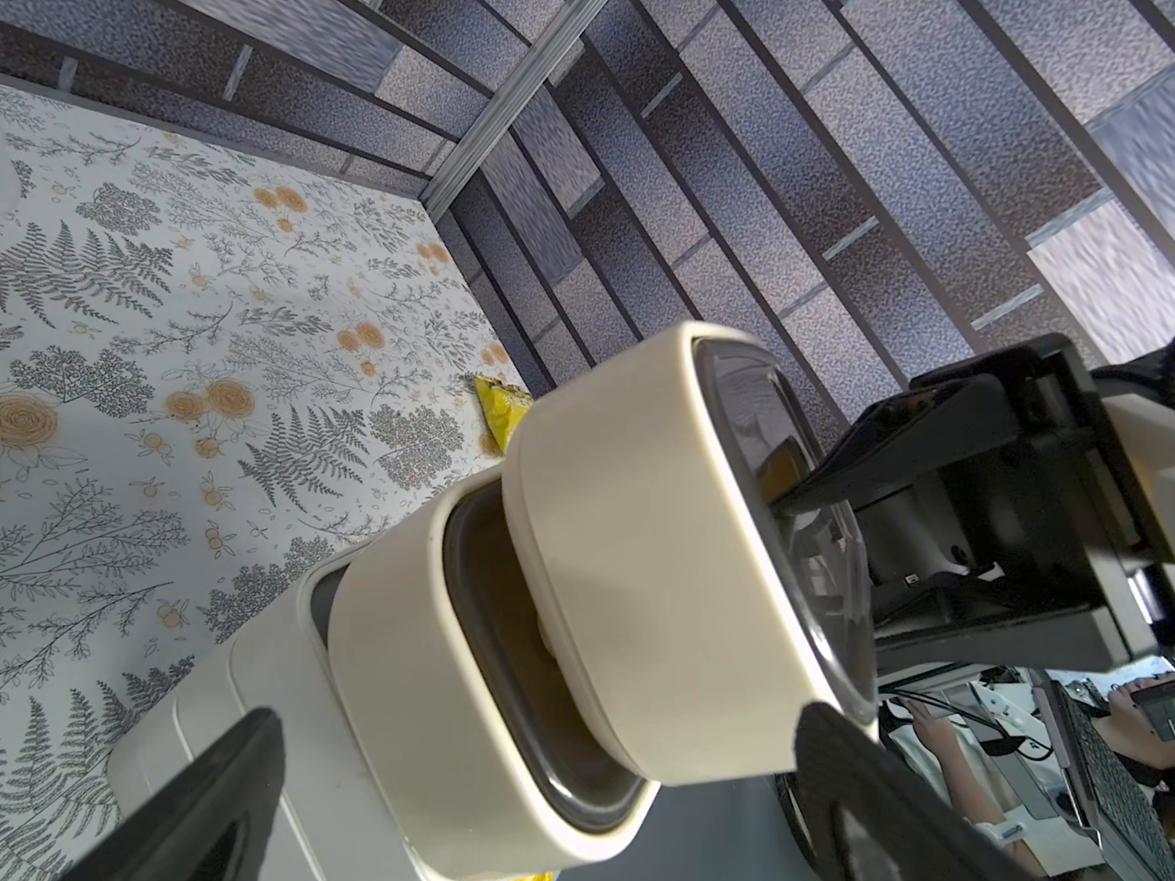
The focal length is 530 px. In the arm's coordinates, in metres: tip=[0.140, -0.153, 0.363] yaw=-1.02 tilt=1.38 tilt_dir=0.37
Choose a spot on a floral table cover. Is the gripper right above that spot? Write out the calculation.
Floral table cover: pixel (95, 423)
Going straight down, the gripper lands: below the picture
Error right in the picture ~ -0.137 m
Error up in the picture ~ 0.259 m
Picture right, in the arm's axes = (cos(yaw), sin(yaw)) = (cos(-1.02), sin(-1.02)) = (0.523, -0.852)
Picture up, in the arm's axes = (-sin(yaw), cos(yaw)) = (0.852, 0.523)
Move = error right * picture right + error up * picture up = -0.137 * (0.523, -0.852) + 0.259 * (0.852, 0.523) = (0.149, 0.252) m
Target = tip + move = (0.140, -0.153) + (0.149, 0.252) = (0.289, 0.099) m
Distance to move = sqrt(0.149**2 + 0.252**2) = 0.293 m
Lined up (within 0.02 m)? 0.293 >= 0.02, so no
